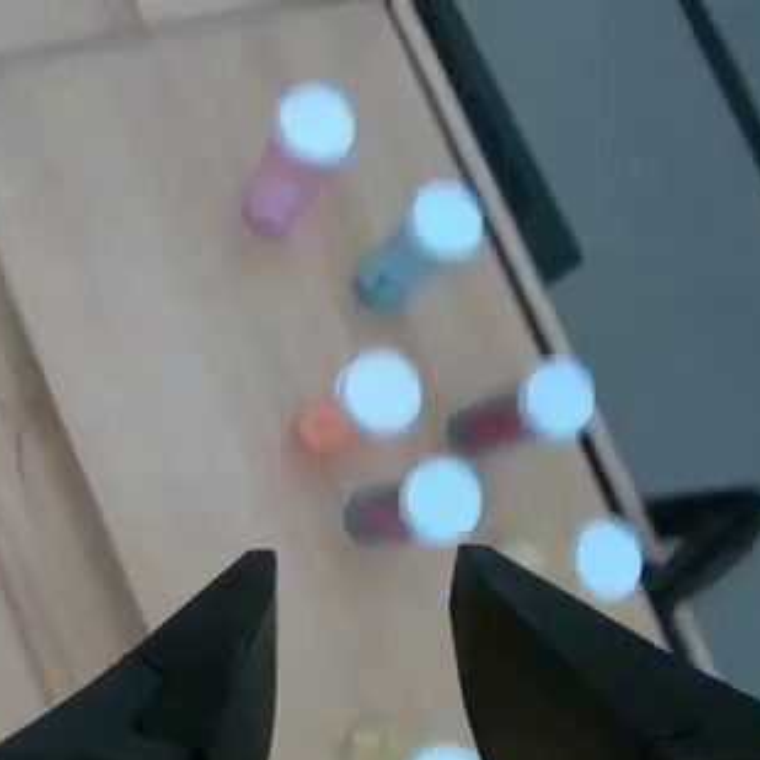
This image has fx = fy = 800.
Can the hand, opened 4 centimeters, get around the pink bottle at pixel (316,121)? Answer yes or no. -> Yes.
